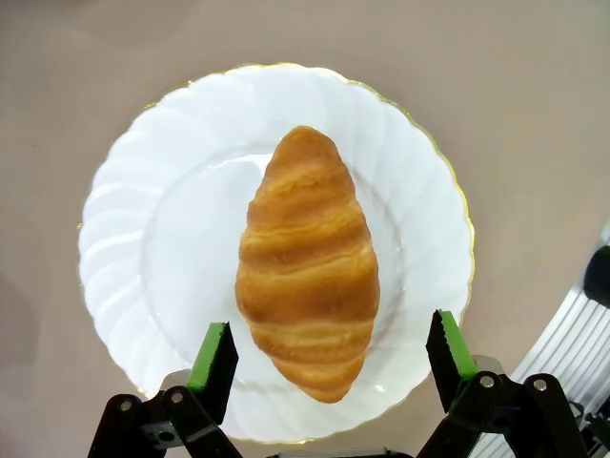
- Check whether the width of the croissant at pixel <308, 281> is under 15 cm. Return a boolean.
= true
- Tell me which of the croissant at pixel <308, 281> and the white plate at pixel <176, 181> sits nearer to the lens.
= croissant
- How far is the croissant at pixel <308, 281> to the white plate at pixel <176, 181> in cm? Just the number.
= 8.5
